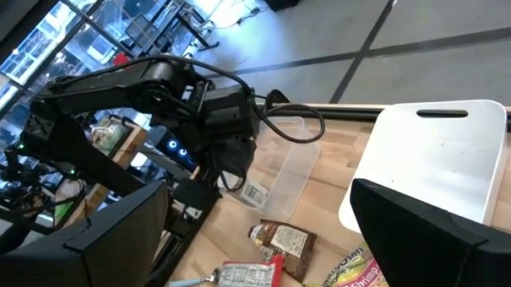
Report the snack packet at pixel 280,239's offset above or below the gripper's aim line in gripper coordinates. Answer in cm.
Move 26.3 centimeters down.
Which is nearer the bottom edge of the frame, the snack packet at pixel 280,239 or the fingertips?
The snack packet at pixel 280,239 is nearer the bottom of the frame than the fingertips.
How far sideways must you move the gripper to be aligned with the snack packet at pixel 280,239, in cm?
It's 6.2 centimeters to the right.
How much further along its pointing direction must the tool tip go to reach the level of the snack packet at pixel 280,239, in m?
The snack packet at pixel 280,239 is 0.299 meters ahead.
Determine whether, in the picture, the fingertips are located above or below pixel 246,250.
The fingertips appear above pixel 246,250 in the picture.
